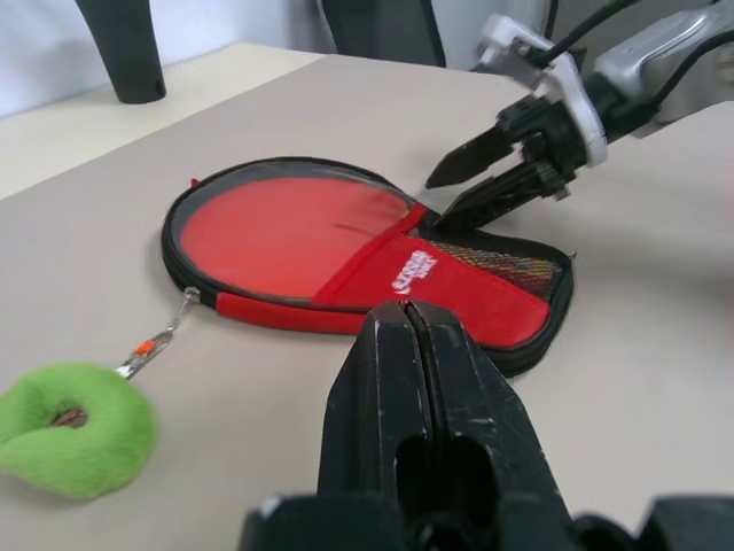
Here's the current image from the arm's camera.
### Is it the case that the surface at (532, 61) is closer to the camera than the surface at (491, 219)? Yes or no?
Yes

### From where this photo was taken, how far away is the surface at (288, 231)? A rough figure will do.
311 millimetres

### Please tell me the depth of the surface at (159, 278) as seen from the camera. A rough figure will do.
293 millimetres

### How much depth separates the surface at (20, 445) from the surface at (541, 355)? A rough figure will do.
69 millimetres

### how far away is the surface at (159, 278) from the surface at (288, 231)
A rough figure will do.
89 millimetres

